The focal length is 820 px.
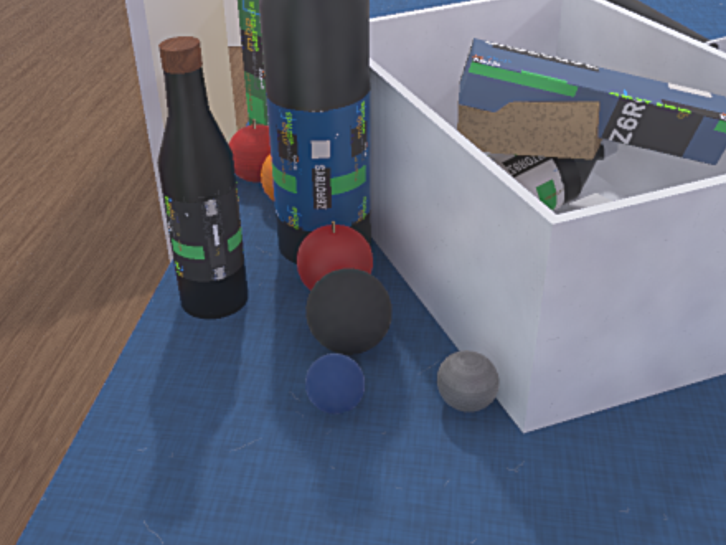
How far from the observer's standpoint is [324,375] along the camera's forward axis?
0.574 metres

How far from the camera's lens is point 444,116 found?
87.2 centimetres

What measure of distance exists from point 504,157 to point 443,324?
15.6cm

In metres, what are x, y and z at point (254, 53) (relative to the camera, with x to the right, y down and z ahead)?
(-0.118, -0.239, 0.880)

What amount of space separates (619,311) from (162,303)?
37.1cm

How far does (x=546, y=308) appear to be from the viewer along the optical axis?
524 mm

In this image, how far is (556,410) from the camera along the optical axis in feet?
1.920

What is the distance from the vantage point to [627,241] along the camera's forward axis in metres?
0.518

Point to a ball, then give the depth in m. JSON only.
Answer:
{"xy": [467, 380], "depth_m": 0.575}

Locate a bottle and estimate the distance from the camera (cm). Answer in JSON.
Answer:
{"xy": [198, 190], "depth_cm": 61.3}

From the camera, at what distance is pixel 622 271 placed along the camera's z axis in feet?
1.745

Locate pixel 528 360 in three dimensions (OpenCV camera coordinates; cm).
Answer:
(10.6, 5.7, 55.3)

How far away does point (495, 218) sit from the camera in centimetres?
54.8

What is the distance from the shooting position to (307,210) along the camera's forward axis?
0.710m

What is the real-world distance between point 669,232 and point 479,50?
0.204 meters
